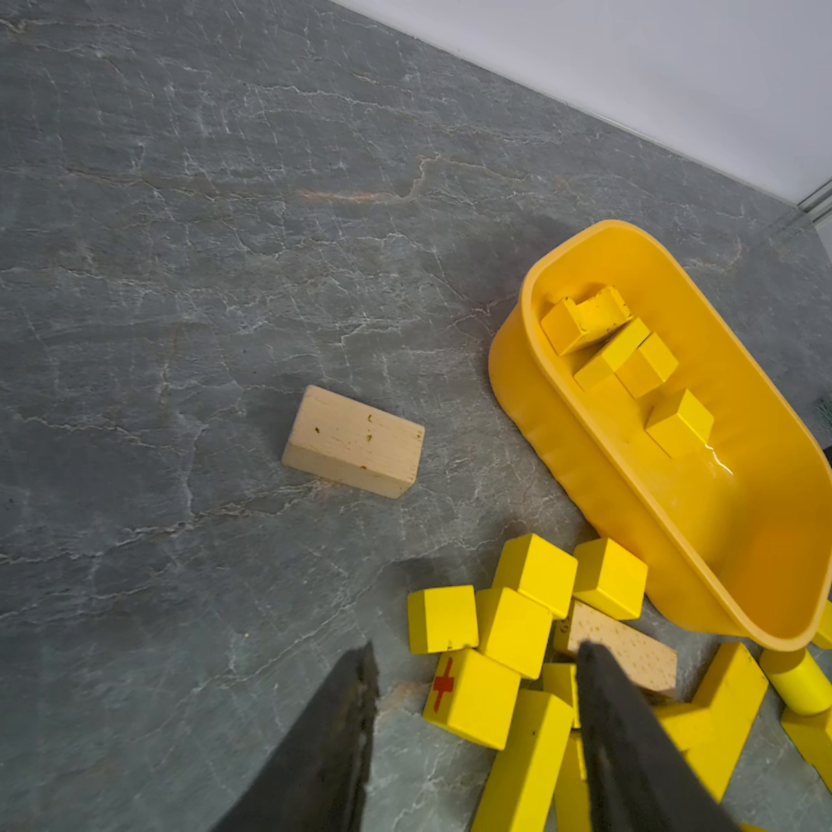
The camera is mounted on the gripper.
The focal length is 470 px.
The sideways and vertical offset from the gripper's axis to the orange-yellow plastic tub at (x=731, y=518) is 19.7 cm right and 13.6 cm down.
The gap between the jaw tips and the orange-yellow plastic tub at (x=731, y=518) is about 32.1 cm.
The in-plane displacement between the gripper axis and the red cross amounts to 1.0 cm left and 10.9 cm down.
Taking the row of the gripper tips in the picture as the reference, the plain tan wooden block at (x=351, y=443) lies above it.
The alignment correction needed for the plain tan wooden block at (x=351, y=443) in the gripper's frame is 5.2 cm left and 2.2 cm down.
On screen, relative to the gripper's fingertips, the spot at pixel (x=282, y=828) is lower.
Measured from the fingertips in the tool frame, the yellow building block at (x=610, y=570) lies 7.8 cm right, 9.8 cm down and 12.6 cm forward.
